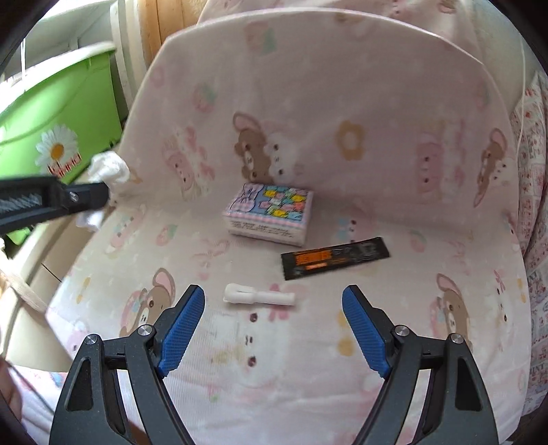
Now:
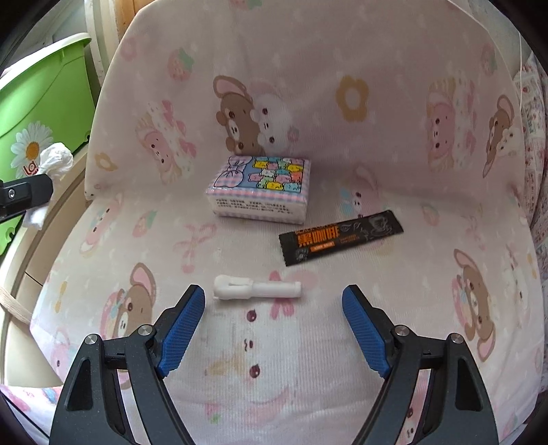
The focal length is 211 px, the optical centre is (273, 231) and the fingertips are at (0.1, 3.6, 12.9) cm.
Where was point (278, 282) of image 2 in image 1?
[277, 292]
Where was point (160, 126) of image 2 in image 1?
[184, 150]
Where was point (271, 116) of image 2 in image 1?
[281, 151]
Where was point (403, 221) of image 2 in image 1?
[391, 248]
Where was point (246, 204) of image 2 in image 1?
[256, 227]
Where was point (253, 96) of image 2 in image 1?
[267, 133]
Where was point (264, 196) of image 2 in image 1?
[271, 221]
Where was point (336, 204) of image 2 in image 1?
[331, 231]
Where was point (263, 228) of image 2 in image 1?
[268, 247]
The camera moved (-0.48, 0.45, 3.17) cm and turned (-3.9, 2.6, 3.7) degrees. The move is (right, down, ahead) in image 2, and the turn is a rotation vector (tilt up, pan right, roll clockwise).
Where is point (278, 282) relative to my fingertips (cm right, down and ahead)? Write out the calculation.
Match in image 1: (277, 292)
Lens distortion: small
Without the rotation = (277, 292) rotated by (3.9, -2.6, -3.7) degrees = (271, 277)
Shift in x = 271 − 278 = -7 px, too small to triangulate
Depth by eye ≈ 12.4 cm
Right of the camera = (x − centre x) × depth ÷ focal length = (278 − 273) × 12.4 ÷ 211 = 0.3 cm
Down from the camera = (y − centre y) × depth ÷ focal length = (282 − 231) × 12.4 ÷ 211 = 3.0 cm
From the fingertips = (right, down, depth) − fingertips = (0.3, 3.0, 12.4) − (0.1, 3.6, 12.9) = (0.2, -0.6, -0.5) cm
Between the fingers? yes
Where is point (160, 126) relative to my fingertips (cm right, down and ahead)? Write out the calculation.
Match in image 1: (184, 150)
Lens distortion: too large to triangulate
Depth by eye ≈ 16.9 cm
Right of the camera ≈ -11.2 cm
Down from the camera ≈ -10.4 cm
From the fingertips = (right, down, depth) − fingertips = (-11.2, -10.4, 16.9) − (0.1, 3.6, 12.9) = (-11.3, -14.0, 4.0) cm
Between the fingers? no
